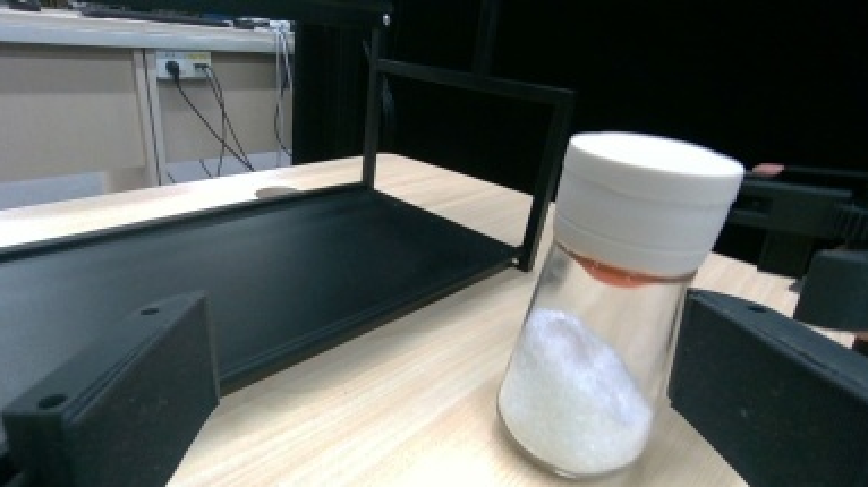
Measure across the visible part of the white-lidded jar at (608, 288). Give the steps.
Actual size ≈ 13.7 cm
Edge pixels: (546, 464), (663, 138)
Size in the image = sqrt((663 - 546)^2 + (464 - 138)^2) = 346 px
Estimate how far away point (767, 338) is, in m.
0.076
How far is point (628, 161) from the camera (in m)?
0.154
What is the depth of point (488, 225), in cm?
48.9
